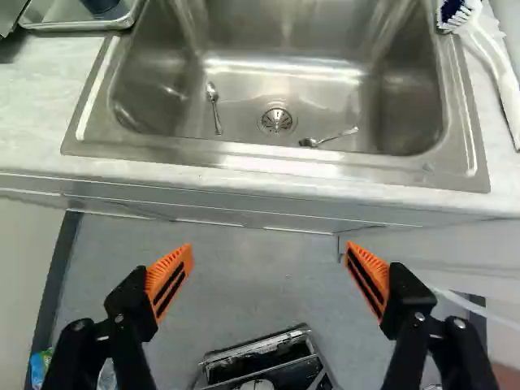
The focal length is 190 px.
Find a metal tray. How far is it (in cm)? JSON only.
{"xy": [122, 23], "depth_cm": 33.4}
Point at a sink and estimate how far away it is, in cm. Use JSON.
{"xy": [268, 158], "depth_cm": 27.8}
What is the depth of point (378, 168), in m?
0.27
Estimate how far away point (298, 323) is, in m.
1.03
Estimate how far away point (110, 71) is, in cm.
32.0
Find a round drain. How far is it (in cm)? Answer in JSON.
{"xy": [277, 120], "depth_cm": 53.5}
